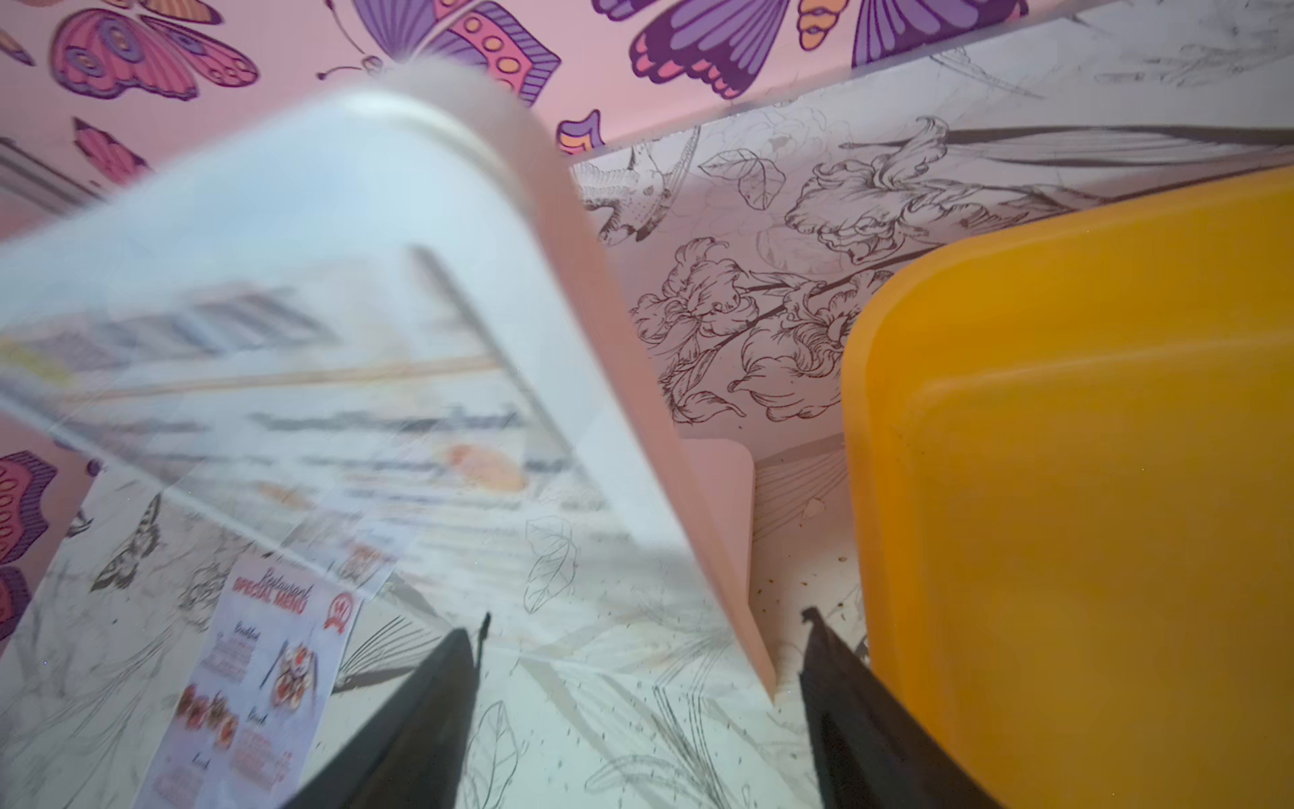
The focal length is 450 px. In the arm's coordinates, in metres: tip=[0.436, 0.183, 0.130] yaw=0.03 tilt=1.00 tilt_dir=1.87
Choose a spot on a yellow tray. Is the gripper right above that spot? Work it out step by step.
Yellow tray: pixel (1071, 361)
Where the gripper would land: (744, 656)
Offset right in the picture: about 0.144 m
Offset up in the picture: about 0.100 m
Picture right, in the arm's axes = (cos(yaw), sin(yaw)) = (cos(0.03), sin(0.03)) = (1.000, 0.030)
Picture up, in the arm's axes = (-sin(yaw), cos(yaw)) = (-0.030, 1.000)
Move = offset right * picture right + offset up * picture up = 0.144 * (1.000, 0.030) + 0.100 * (-0.030, 1.000) = (0.141, 0.104) m
New position = tip + move = (0.436, 0.183) + (0.141, 0.104) = (0.577, 0.287) m
Distance to move = sqrt(0.141^2 + 0.104^2) = 0.175 m
Lined up (within 0.02 m)? 0.175 >= 0.02, so no
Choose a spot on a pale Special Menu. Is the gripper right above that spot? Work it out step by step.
Pale Special Menu: pixel (249, 712)
Where the gripper would land: (744, 656)
Offset right in the picture: about -0.311 m
Offset up in the picture: about -0.033 m
Picture right, in the arm's axes = (cos(yaw), sin(yaw)) = (cos(0.03), sin(0.03)) = (1.000, 0.030)
Picture up, in the arm's axes = (-sin(yaw), cos(yaw)) = (-0.030, 1.000)
Move = offset right * picture right + offset up * picture up = -0.311 * (1.000, 0.030) + (-0.033) * (-0.030, 1.000) = (-0.310, -0.042) m
New position = tip + move = (0.436, 0.183) + (-0.310, -0.042) = (0.126, 0.141) m
Distance to move = sqrt((-0.310)^2 + (-0.042)^2) = 0.313 m
Lined up (within 0.02 m)? 0.313 >= 0.02, so no
